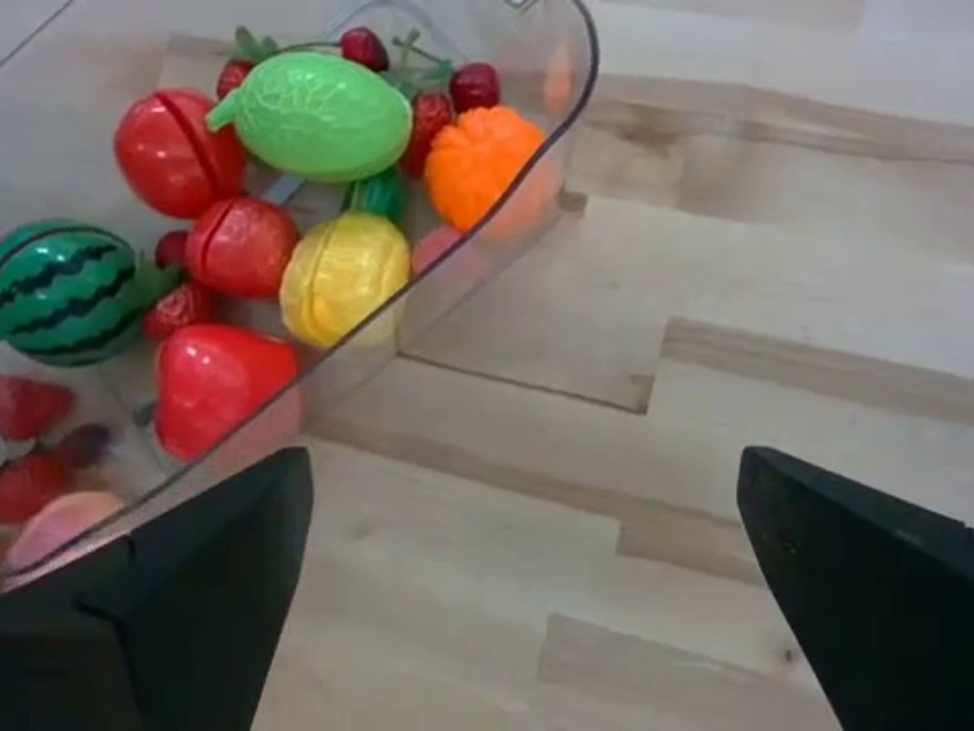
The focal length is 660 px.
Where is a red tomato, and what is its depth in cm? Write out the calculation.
Position in the image: (181, 161)
Edge pixels: (148, 95), (207, 207)
Apparent size = sqrt((207 - 148)^2 + (207 - 95)^2) = 127 px
True size ≈ 4.9 cm
Depth = focal length * true size / apparent size = 660 * 4.9 / 127 = 25.5 cm
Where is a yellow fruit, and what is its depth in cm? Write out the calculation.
Position in the image: (348, 271)
Edge pixels: (285, 322), (392, 226)
Apparent size = sqrt((392 - 285)^2 + (322 - 226)^2) = 144 px
True size ≈ 5.7 cm
Depth = focal length * true size / apparent size = 660 * 5.7 / 144 = 26.1 cm
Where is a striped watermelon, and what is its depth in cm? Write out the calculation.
Position in the image: (72, 291)
Edge pixels: (37, 360), (101, 231)
Apparent size = sqrt((101 - 37)^2 + (360 - 231)^2) = 144 px
True size ≈ 5.9 cm
Depth = focal length * true size / apparent size = 660 * 5.9 / 144 = 27.0 cm
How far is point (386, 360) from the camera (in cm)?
29.5
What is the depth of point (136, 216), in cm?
32.2
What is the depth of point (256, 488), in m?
0.087
